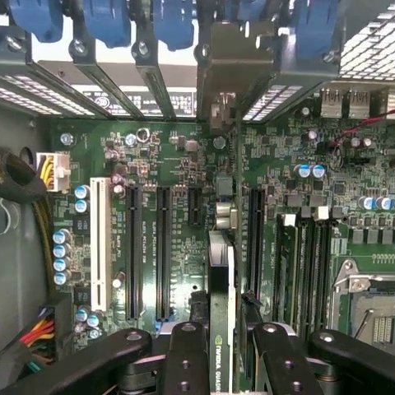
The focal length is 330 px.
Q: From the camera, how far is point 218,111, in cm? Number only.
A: 17.7
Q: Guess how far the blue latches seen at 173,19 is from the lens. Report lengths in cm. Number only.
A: 9.4
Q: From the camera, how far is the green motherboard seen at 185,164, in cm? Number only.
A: 21.7
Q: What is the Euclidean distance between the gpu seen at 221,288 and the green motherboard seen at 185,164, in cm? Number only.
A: 10.8
